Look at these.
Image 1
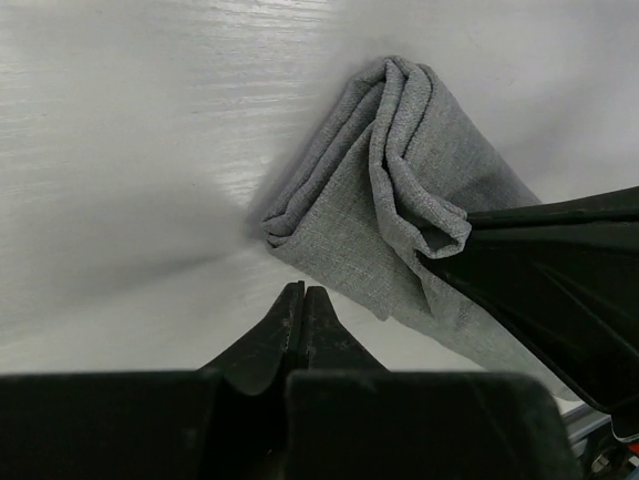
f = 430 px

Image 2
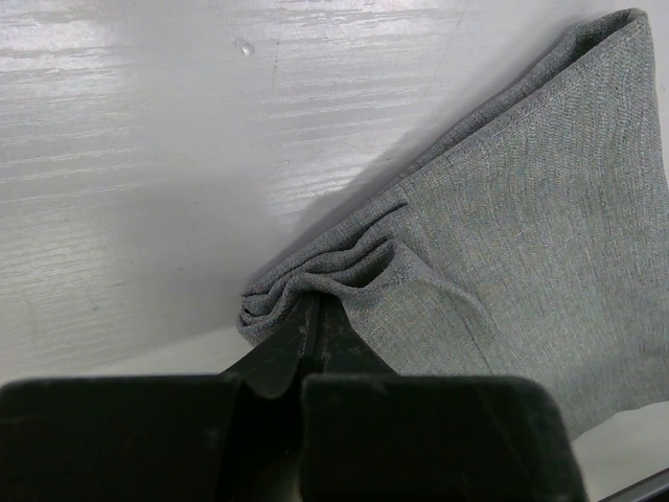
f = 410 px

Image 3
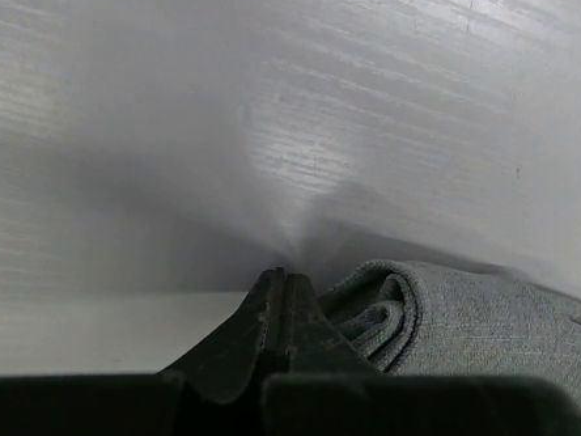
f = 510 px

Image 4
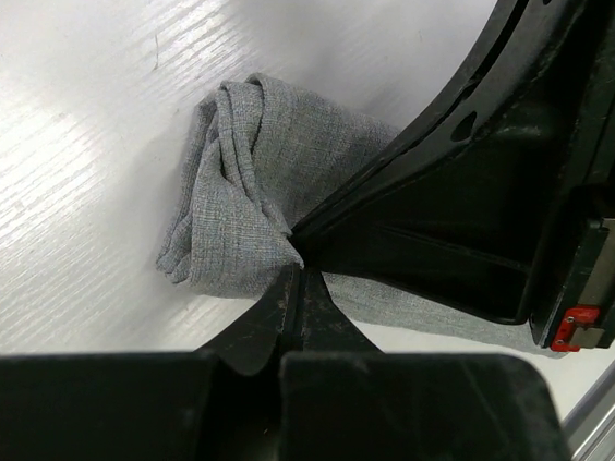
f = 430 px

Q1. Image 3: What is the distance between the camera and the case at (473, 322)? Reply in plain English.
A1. The case at (473, 322) sits about 138 mm away.

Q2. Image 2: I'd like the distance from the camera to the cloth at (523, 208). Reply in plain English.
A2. Roughly 172 mm from the viewpoint.

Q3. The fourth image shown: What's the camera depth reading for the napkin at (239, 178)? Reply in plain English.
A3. 152 mm, roughly.

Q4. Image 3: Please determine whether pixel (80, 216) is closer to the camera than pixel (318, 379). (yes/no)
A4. no

